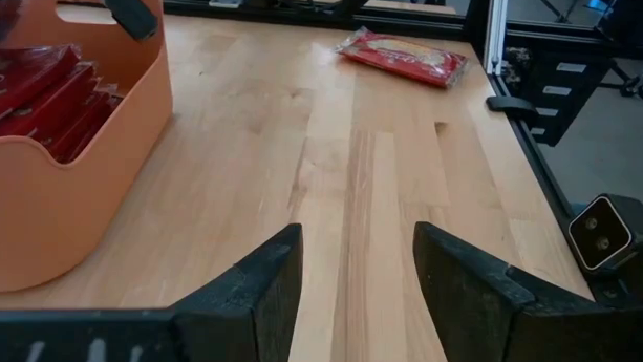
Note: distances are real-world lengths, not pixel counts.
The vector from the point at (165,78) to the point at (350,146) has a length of 19.1 centimetres.
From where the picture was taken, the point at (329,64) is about 48.0 centimetres away.
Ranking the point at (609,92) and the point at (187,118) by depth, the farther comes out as the point at (609,92).
